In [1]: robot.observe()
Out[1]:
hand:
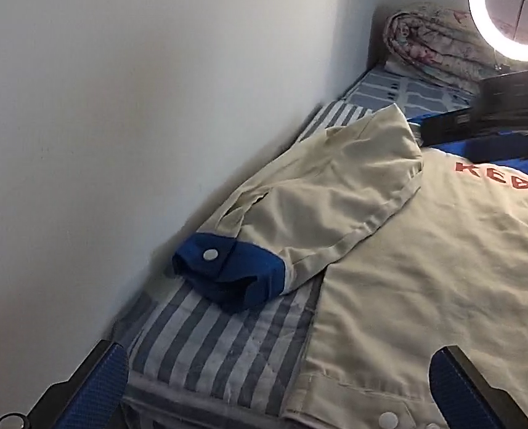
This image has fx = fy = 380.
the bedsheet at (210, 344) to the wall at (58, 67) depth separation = 10.1 centimeters
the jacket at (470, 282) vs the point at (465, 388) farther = The jacket at (470, 282)
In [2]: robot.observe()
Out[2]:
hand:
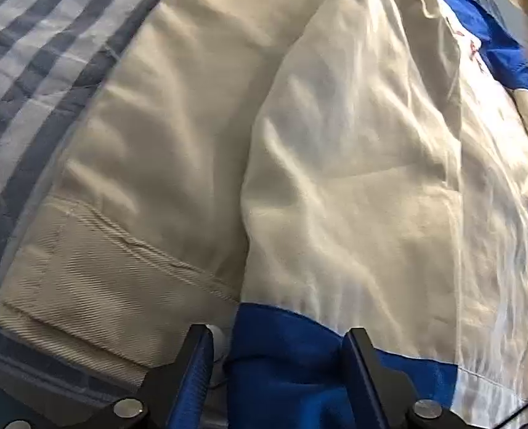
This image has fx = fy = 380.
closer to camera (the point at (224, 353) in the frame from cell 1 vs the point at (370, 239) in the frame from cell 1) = The point at (224, 353) in the frame from cell 1
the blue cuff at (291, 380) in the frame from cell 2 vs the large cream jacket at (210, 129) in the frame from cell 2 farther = The large cream jacket
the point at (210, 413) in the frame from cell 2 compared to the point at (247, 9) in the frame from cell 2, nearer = The point at (210, 413) in the frame from cell 2
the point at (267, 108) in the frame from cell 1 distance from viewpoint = 59.2 centimeters
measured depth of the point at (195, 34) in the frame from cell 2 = 17.4 centimeters
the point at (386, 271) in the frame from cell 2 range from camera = 16.2 centimeters
